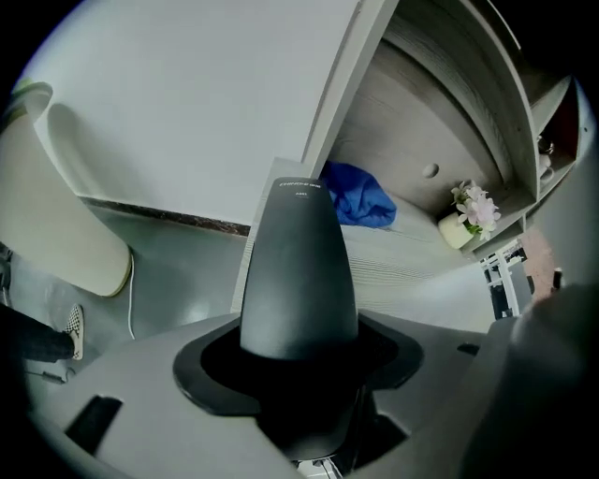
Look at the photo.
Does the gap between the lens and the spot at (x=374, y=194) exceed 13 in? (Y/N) N
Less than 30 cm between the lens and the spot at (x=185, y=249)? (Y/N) N
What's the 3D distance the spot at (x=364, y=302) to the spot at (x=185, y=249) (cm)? roughly 74.9 cm
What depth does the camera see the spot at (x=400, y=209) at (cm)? roughly 31.0 cm
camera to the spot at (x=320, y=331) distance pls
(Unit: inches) roughly 2.6 in
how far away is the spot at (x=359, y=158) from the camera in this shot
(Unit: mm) roughly 270 mm
